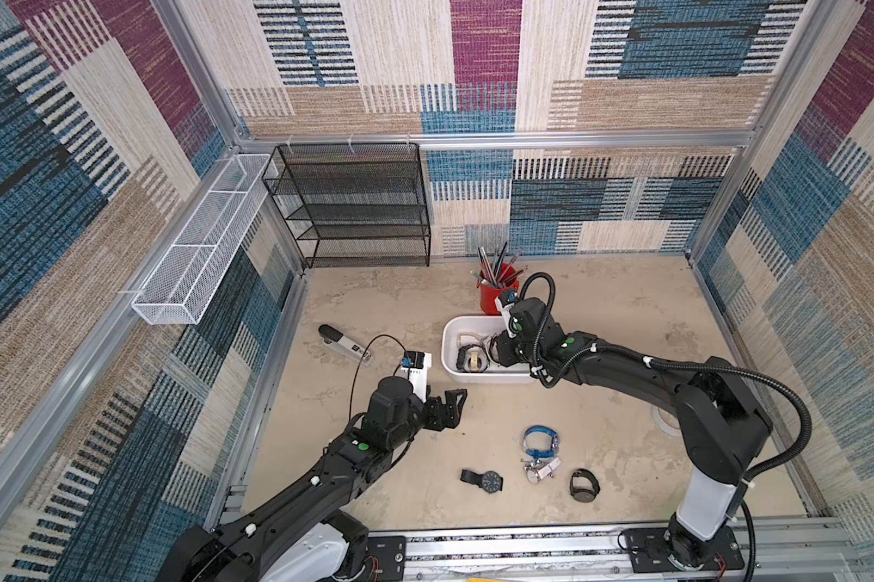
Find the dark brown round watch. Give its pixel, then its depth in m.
(583, 494), 0.797 m
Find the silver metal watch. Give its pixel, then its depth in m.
(536, 471), 0.816 m
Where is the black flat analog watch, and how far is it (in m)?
(490, 481), 0.829 m
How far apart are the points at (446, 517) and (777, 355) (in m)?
0.81
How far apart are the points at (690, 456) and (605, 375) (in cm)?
14.7
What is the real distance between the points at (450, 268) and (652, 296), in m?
0.58
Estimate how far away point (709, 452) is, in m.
0.49
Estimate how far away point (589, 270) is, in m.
1.21
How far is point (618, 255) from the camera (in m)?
1.26
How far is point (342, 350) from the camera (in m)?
1.01
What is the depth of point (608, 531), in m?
0.79
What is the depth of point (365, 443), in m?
0.63
